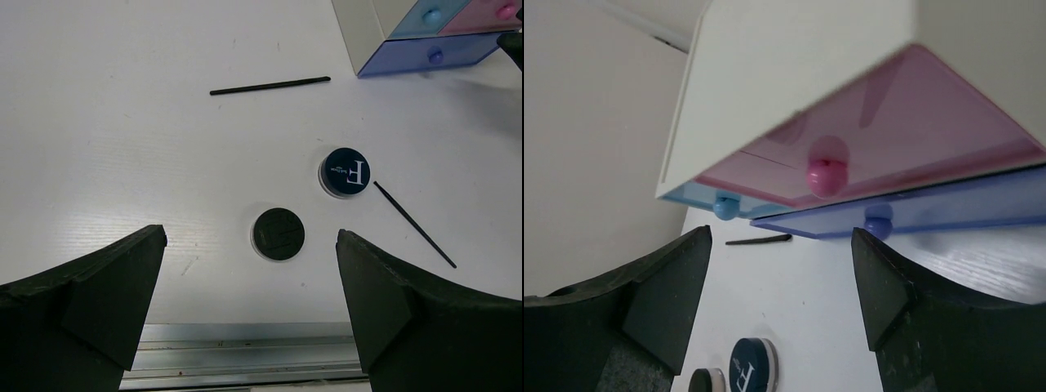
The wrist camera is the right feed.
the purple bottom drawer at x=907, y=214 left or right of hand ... right
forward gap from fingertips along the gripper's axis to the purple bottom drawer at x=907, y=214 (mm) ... 32
